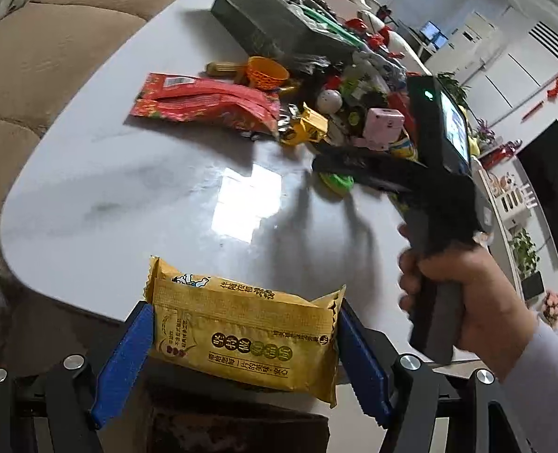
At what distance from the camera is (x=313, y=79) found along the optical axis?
13.04 inches

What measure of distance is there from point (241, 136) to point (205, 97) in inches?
2.20

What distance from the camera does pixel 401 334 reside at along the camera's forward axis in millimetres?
275

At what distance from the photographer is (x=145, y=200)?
0.199m

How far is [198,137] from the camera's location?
0.823 ft

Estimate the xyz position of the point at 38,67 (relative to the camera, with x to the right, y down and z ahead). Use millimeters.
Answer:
(-719, -510, 545)

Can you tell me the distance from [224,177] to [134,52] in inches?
8.05

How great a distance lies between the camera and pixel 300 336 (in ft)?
0.365

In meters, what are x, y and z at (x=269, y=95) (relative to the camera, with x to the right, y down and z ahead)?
(-0.007, -0.145, 0.295)

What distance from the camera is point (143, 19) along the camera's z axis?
87.9 cm

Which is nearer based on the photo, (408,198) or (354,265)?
(408,198)

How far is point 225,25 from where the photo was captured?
37.8 cm

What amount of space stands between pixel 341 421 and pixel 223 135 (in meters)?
1.107

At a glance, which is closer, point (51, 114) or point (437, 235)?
point (437, 235)

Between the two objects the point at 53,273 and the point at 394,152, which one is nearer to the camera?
the point at 53,273

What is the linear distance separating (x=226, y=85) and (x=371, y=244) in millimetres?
224

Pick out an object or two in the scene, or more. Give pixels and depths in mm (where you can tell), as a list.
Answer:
- cardboard box (232,449)
- yellow wrapper (246,334): 111 mm

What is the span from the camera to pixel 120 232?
0.589 feet
